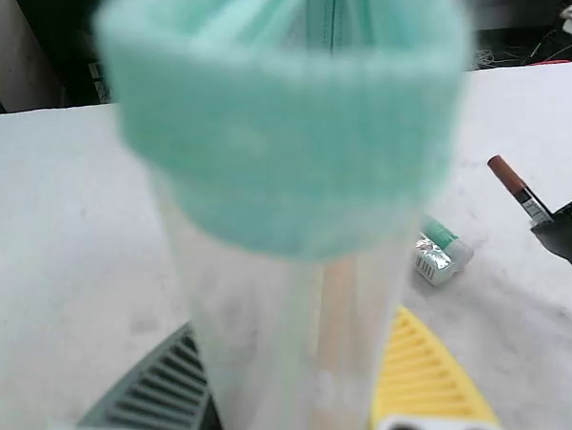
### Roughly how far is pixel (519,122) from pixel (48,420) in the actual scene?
16.9in

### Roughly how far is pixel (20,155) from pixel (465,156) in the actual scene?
15.2in

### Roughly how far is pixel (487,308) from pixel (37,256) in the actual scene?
11.6in

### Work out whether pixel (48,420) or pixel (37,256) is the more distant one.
pixel (37,256)

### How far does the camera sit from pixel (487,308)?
10.1in

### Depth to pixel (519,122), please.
15.9in

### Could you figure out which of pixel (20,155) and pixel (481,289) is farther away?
pixel (20,155)

